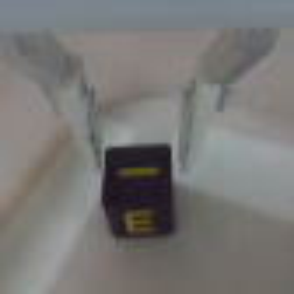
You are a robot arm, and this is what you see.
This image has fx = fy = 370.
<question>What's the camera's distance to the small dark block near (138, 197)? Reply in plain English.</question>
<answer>Measured from the camera, the small dark block near (138, 197) is 17.4 cm away.</answer>
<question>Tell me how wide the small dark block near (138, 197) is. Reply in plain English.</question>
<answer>The width across the small dark block near (138, 197) works out to 3.2 cm.</answer>
